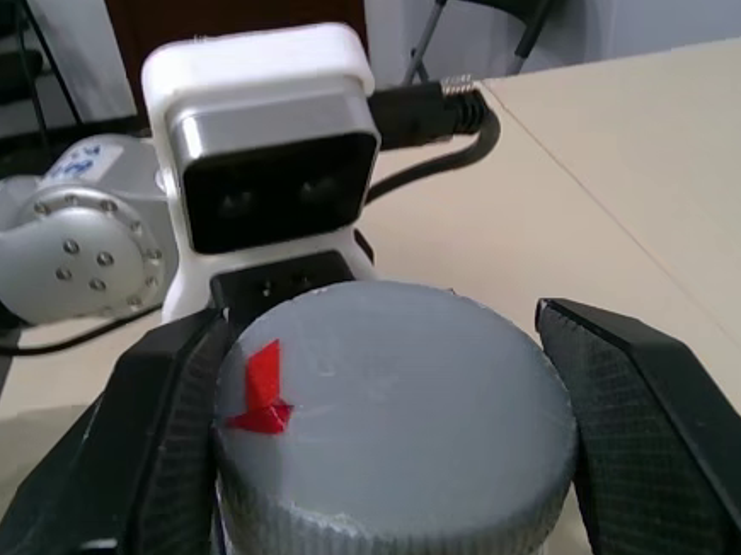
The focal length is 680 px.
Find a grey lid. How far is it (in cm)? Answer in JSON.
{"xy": [418, 469], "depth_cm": 7.2}
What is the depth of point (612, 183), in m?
0.468
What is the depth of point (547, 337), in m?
0.101
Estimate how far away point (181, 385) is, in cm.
7.4
